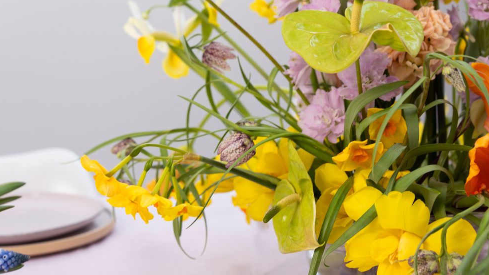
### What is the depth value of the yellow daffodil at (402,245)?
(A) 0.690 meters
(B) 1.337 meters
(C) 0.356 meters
(A)

